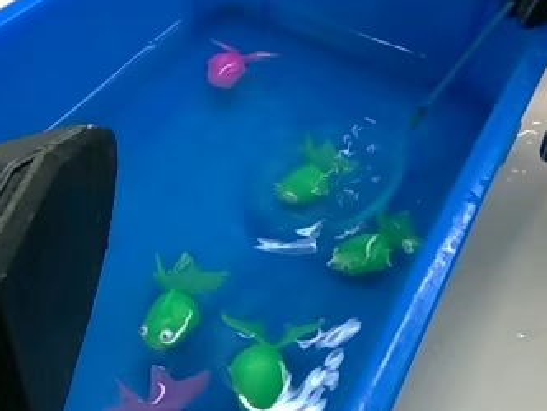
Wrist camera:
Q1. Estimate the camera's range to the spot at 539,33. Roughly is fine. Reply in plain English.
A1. Along the camera's viewing axis, the spot at 539,33 is 9 inches out.

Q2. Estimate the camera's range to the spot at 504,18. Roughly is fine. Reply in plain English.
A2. Along the camera's viewing axis, the spot at 504,18 is 10 inches out.

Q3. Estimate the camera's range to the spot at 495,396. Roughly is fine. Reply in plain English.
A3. Along the camera's viewing axis, the spot at 495,396 is 9 inches out.

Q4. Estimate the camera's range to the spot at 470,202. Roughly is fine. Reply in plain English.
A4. Along the camera's viewing axis, the spot at 470,202 is 7 inches out.

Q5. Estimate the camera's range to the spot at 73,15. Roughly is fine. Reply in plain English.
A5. Along the camera's viewing axis, the spot at 73,15 is 10 inches out.

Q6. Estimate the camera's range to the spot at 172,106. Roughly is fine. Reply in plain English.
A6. Along the camera's viewing axis, the spot at 172,106 is 12 inches out.

